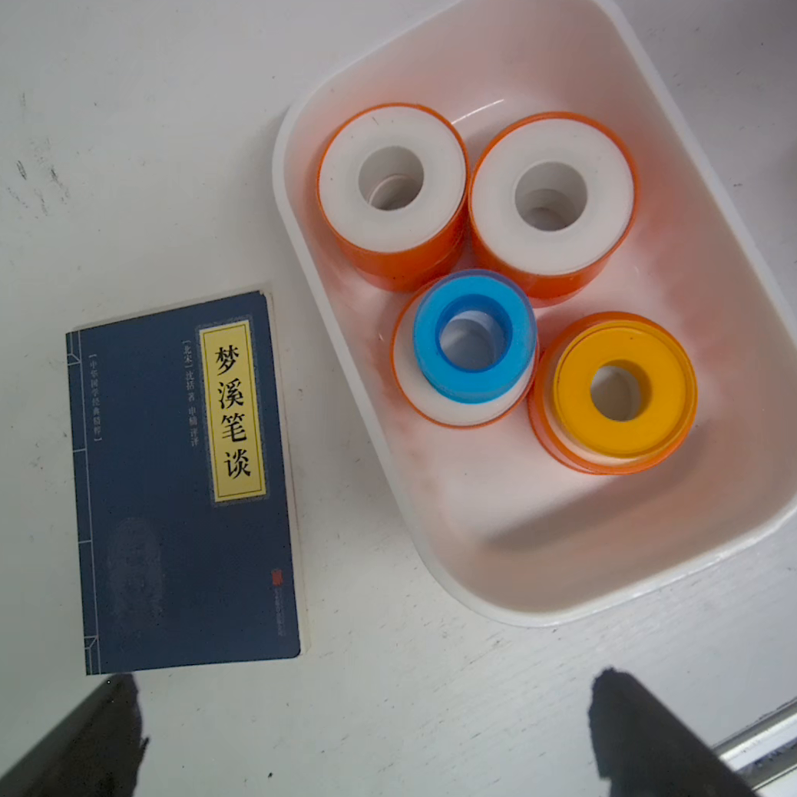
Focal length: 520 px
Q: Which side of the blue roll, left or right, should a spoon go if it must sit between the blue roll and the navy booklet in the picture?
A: Left
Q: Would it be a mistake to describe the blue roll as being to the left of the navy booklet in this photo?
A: Yes
